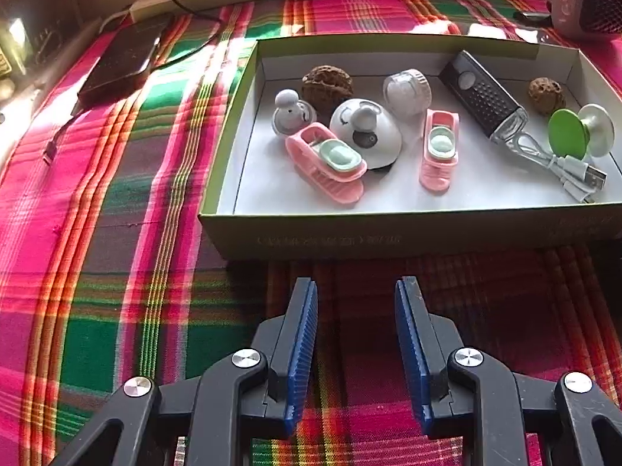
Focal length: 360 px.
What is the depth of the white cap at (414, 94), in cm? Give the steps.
True size: about 2.8 cm
Edge pixels: (385, 102), (431, 90)
Size in pixels = sqrt((431 - 385)^2 + (102 - 90)^2) = 48 px
Distance = focal length * true size / size in pixels = 360 * 2.8 / 48 = 21.0 cm
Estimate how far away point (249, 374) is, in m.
0.073
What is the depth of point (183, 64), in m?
0.278
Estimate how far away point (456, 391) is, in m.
0.071
